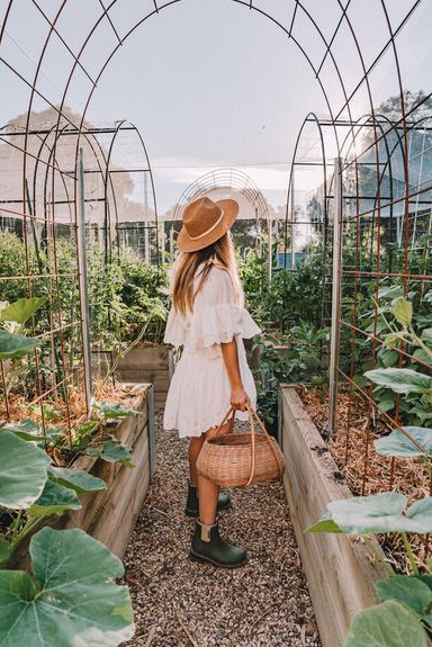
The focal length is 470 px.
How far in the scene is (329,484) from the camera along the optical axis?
1631 mm

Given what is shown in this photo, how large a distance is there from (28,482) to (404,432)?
83 centimetres

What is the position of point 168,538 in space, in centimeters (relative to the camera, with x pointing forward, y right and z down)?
(216, -21, 95)

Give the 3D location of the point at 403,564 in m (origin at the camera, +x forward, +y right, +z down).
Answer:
(1.29, 0.49, 0.63)

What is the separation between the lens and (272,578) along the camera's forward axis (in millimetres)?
1892

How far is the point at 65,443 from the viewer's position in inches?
69.6

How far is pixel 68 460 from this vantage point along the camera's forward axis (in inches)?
67.7

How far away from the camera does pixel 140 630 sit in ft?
5.33

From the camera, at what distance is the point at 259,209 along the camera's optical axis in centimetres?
1240

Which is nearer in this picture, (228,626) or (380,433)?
(228,626)

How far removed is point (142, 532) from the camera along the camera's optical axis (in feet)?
7.18

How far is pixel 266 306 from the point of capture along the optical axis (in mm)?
3874

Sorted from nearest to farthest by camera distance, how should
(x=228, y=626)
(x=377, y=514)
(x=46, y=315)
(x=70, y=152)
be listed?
(x=377, y=514) < (x=228, y=626) < (x=46, y=315) < (x=70, y=152)

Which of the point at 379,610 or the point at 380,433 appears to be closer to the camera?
the point at 379,610

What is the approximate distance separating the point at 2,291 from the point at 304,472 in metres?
2.16

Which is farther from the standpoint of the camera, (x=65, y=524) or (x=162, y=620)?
(x=162, y=620)

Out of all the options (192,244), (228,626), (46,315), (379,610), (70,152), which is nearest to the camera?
(379,610)

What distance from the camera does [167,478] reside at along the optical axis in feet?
8.97

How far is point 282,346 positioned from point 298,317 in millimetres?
388

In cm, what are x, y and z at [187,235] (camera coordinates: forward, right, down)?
(207, -13, -39)

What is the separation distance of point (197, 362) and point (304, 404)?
0.81 m

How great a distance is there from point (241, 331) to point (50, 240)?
117cm

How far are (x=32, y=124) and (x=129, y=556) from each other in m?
8.20
